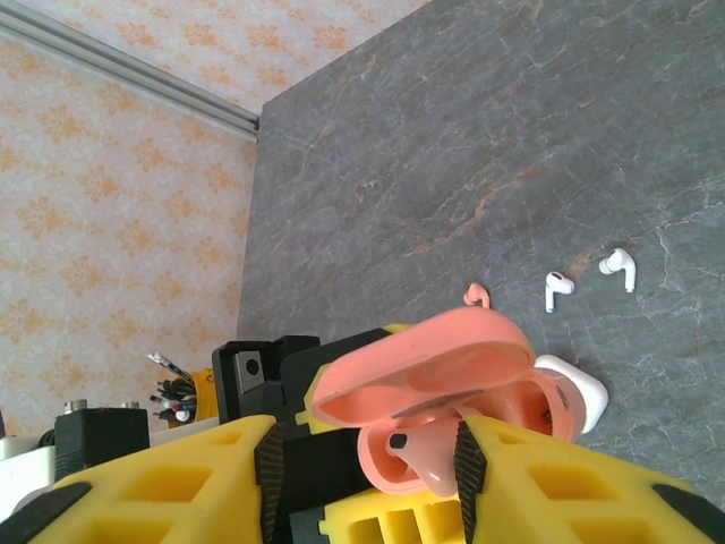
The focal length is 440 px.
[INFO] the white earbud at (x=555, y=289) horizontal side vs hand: right
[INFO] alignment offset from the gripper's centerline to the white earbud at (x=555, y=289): right by 15.4 centimetres / down by 10.1 centimetres
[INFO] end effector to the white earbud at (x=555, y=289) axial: 24.8 centimetres
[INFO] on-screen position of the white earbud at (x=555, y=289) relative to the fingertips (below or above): above
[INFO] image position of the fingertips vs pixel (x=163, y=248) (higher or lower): lower
